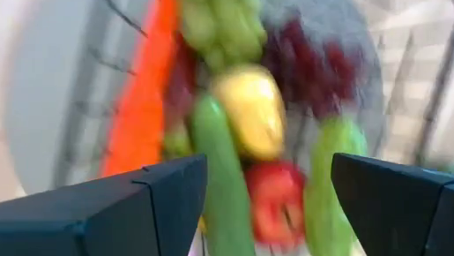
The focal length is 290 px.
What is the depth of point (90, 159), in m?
0.258
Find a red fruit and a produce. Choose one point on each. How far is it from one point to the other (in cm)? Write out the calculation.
Red fruit: at (273, 178), depth ≈ 23.4 cm
Produce: at (244, 88), depth ≈ 22.5 cm
Difference in the image plane ≈ 7.6 cm
Depth difference = 23.4 − 22.5 = 0.9 cm
Total distance = √(difference in the image plane² + depth difference²) = √(7.6² + 0.9²) = 7.7 cm
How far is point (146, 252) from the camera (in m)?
0.062
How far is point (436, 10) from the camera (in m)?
0.344
